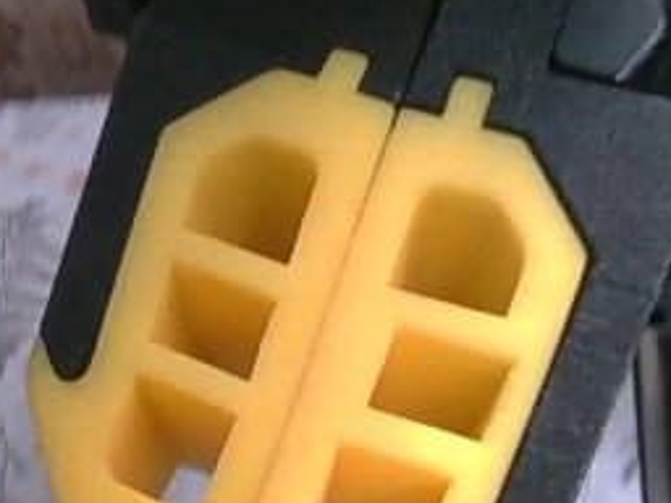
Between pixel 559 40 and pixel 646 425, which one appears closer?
pixel 559 40

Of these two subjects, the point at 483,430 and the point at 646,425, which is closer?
the point at 483,430

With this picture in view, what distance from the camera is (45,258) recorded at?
648 millimetres

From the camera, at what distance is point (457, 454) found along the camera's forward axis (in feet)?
0.29

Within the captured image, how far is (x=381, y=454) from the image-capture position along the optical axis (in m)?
0.09

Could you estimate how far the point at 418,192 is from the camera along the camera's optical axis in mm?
94

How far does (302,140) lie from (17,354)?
0.53 metres

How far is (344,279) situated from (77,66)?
782mm

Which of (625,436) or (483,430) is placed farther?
(625,436)

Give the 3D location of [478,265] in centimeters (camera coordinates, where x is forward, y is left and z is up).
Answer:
(10.0, -1.3, -0.2)

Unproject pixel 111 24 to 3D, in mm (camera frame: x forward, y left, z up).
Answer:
(135, 30, 30)

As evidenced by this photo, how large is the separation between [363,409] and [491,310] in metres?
0.02

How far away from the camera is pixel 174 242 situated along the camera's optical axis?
95mm

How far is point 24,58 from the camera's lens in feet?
2.72

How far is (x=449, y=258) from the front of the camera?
101mm

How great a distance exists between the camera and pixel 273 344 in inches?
3.65

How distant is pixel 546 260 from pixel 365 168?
18 millimetres

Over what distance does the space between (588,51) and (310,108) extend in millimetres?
25

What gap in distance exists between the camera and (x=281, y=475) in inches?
3.57

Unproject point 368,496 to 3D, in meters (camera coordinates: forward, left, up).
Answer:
(0.097, -0.003, -0.023)

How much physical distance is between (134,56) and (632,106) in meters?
0.05
